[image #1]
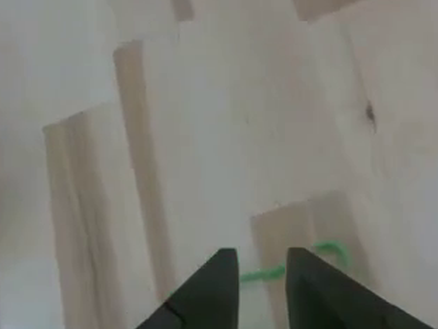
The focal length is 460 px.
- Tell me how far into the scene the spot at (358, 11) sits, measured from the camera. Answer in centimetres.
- 19.0 cm
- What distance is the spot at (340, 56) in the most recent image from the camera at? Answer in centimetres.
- 18.6 cm
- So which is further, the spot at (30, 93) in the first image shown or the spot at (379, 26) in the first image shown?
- the spot at (30, 93) in the first image shown
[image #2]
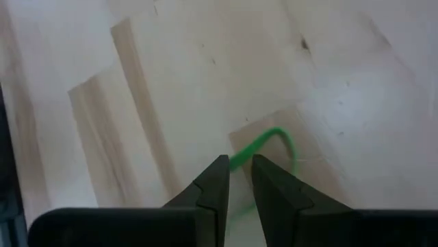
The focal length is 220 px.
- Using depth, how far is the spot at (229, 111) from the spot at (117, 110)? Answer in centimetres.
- 7.0 cm
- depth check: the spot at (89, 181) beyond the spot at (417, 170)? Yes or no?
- yes
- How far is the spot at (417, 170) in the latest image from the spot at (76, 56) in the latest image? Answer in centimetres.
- 20.1 cm
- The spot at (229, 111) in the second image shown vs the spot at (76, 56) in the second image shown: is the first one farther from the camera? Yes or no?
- no
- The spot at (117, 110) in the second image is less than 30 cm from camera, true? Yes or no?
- yes
